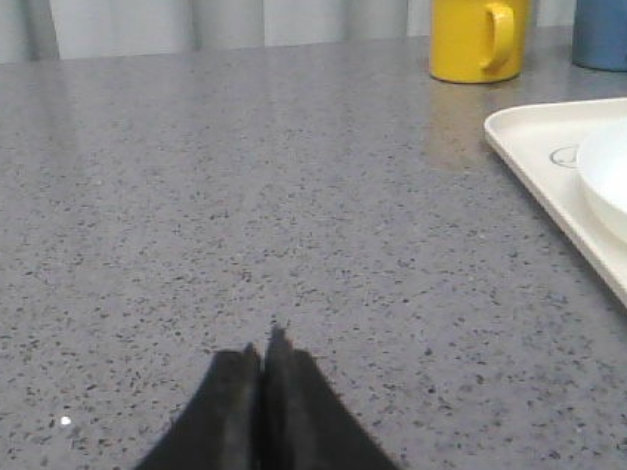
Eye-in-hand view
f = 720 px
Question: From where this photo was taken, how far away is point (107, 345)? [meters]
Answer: 0.261

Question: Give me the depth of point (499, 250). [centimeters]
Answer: 31.5

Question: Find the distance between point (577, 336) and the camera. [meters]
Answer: 0.257

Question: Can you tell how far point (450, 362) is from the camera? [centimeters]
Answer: 24.5

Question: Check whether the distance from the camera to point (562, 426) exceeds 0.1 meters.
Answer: yes

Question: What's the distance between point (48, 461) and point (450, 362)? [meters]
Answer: 0.130

